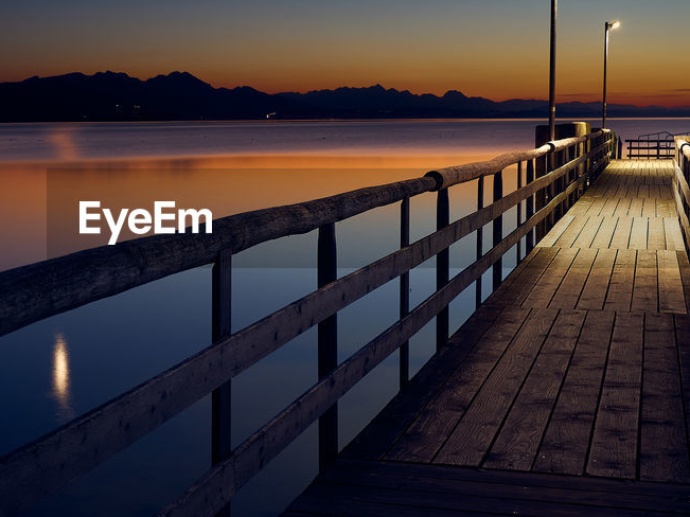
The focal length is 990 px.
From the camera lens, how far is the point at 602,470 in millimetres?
4742

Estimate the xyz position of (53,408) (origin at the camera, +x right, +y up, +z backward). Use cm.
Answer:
(-344, -178, -1149)

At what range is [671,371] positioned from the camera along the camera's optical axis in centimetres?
663

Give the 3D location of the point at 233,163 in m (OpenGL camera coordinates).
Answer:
(-7.65, 6.51, -67.30)

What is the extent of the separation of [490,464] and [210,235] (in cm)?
226

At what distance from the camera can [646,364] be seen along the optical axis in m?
6.80

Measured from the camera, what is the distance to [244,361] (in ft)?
11.2

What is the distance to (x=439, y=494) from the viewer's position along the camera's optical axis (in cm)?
439

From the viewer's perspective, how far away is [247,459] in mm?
3509

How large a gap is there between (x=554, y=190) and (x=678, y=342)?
933cm

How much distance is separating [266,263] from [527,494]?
18028mm

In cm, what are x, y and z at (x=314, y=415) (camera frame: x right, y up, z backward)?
(-14, -67, -427)

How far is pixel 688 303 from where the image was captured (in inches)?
359

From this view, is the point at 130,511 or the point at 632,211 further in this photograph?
the point at 632,211

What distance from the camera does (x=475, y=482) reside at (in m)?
4.56

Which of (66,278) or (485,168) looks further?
(485,168)

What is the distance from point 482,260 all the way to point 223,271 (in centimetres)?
597

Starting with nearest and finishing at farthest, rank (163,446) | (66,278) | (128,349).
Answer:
(66,278) < (163,446) < (128,349)

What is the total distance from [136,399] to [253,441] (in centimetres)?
102

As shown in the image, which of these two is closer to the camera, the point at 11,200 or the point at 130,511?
the point at 130,511

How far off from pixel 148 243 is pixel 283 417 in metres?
1.30

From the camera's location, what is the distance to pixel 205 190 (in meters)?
43.8

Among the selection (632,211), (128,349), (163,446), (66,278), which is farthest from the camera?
(632,211)
